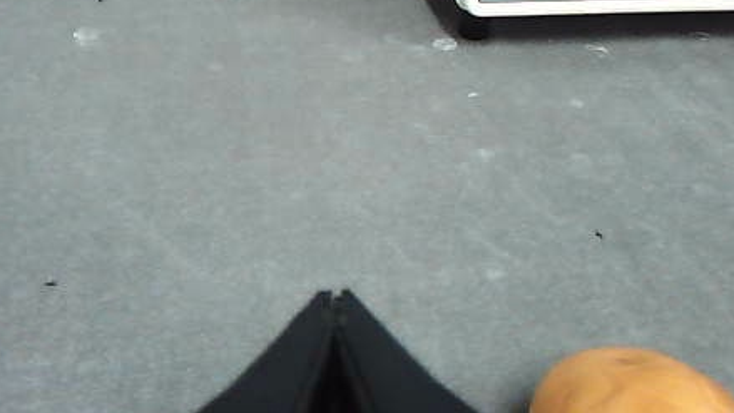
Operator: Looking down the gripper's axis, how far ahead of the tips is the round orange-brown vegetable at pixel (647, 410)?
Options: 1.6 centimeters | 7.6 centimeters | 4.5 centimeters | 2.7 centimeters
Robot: 4.5 centimeters
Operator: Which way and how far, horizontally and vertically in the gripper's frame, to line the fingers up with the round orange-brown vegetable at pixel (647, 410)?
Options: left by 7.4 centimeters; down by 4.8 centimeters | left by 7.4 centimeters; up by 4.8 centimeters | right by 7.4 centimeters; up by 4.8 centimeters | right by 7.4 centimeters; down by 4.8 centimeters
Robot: right by 7.4 centimeters; down by 4.8 centimeters
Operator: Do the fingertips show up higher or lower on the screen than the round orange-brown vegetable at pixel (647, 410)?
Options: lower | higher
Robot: higher
